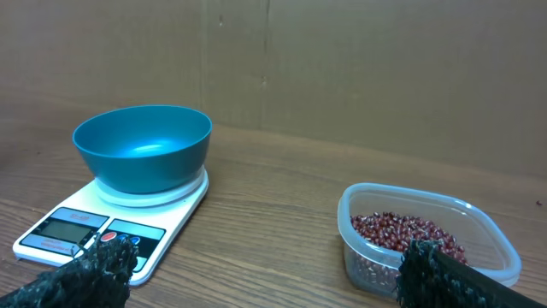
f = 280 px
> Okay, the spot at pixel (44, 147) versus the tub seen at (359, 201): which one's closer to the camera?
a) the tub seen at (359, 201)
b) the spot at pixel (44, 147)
a)
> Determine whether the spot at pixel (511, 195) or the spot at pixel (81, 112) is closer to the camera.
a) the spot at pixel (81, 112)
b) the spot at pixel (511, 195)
b)
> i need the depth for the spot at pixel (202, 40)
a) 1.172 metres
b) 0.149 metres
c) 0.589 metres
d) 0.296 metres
c)
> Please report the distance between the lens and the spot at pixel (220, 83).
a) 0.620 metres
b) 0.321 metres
a)
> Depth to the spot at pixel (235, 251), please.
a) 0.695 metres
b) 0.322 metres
b)
